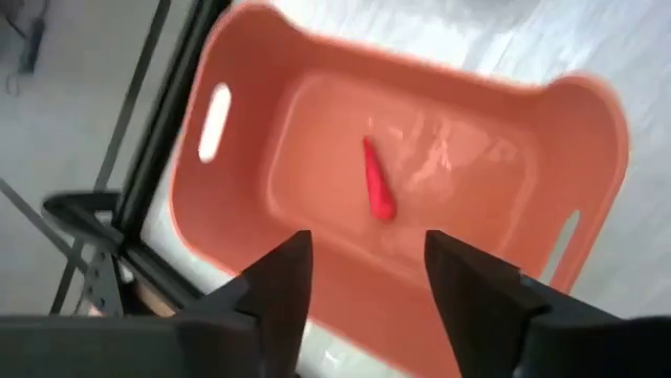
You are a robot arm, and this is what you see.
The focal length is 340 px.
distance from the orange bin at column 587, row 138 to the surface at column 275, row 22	16.4 centimeters
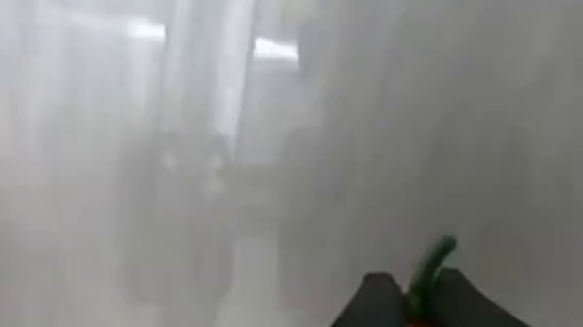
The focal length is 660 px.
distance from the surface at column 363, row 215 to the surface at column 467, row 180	1.9 centimeters
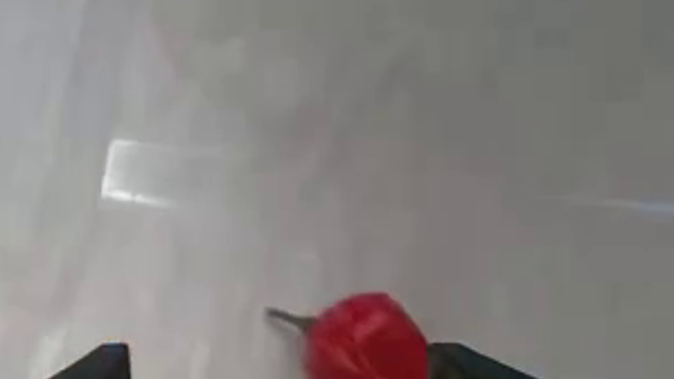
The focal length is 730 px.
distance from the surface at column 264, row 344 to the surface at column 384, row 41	10.9 centimeters
